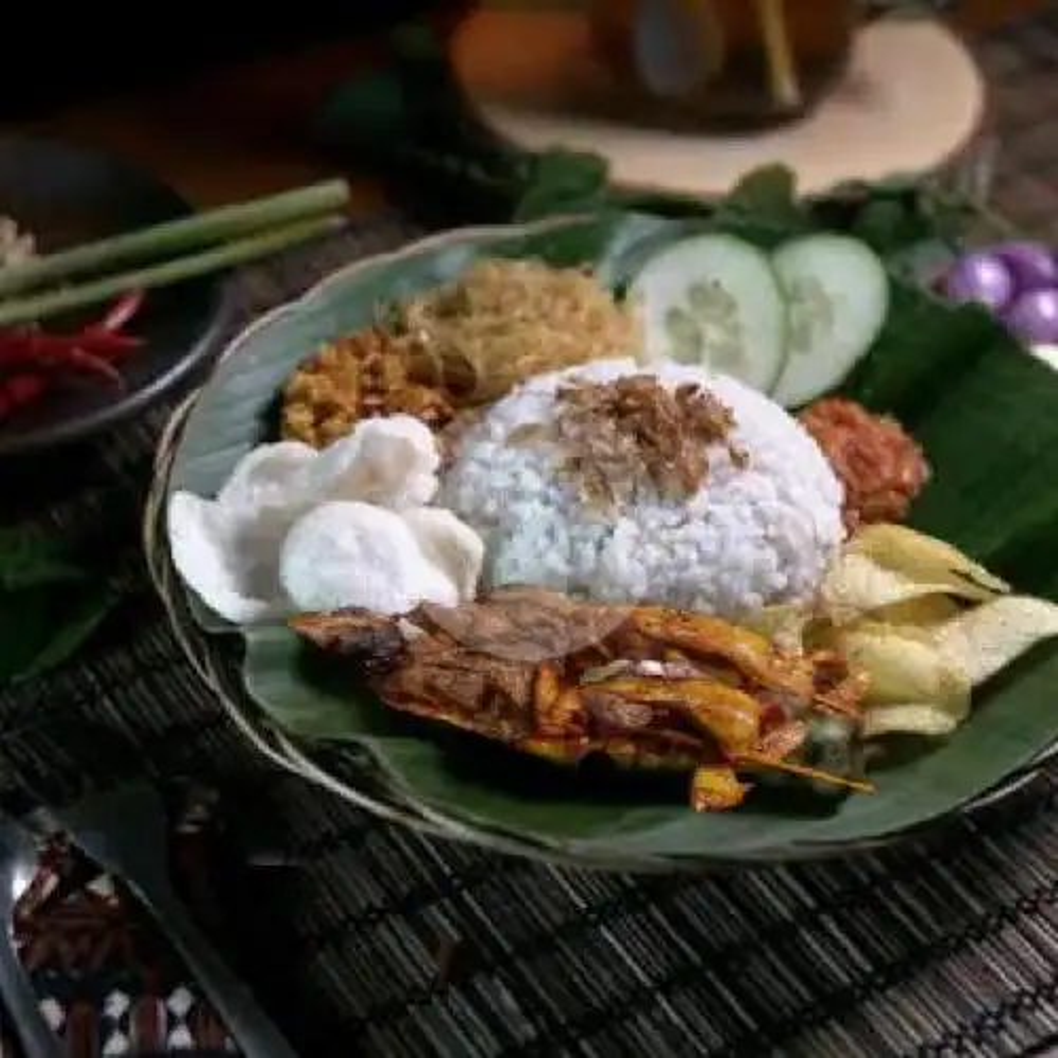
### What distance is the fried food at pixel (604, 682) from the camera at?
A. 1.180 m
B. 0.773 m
B. 0.773 m

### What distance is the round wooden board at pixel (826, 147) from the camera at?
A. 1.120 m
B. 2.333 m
A. 1.120 m

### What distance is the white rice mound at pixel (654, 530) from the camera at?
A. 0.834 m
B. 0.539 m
A. 0.834 m

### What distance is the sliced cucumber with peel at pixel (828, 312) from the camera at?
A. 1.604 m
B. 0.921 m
B. 0.921 m

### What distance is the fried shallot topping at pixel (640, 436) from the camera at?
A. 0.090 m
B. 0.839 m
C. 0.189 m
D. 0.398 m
B. 0.839 m

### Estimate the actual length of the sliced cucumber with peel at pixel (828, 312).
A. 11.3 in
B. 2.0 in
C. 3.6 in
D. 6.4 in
B. 2.0 in

